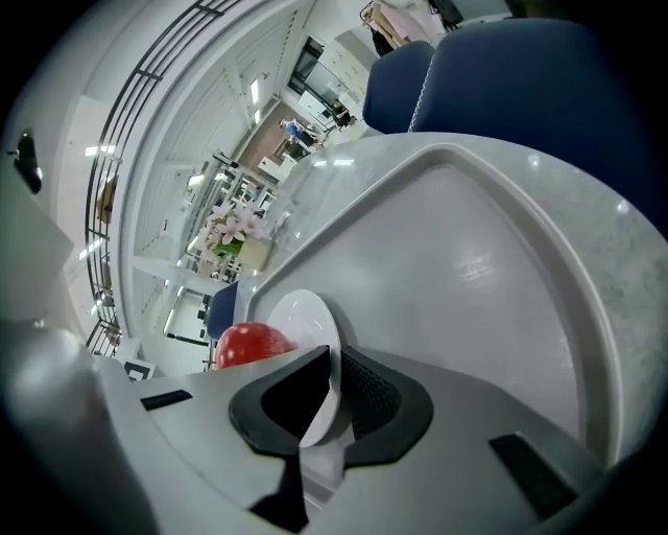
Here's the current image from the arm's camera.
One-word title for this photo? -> Gripping
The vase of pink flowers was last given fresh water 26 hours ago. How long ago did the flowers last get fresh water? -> 26 hours ago
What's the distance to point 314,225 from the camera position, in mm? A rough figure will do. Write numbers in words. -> two hundred seventy-five millimetres
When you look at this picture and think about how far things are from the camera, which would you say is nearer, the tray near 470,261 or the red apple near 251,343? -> the tray
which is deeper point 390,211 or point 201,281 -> point 201,281
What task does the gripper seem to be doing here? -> It seems to be picking up or placing a white plate at the edge of a tray.
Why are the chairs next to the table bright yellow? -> They aren't yellow, the chairs are dark blue.
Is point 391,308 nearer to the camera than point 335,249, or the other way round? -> point 391,308
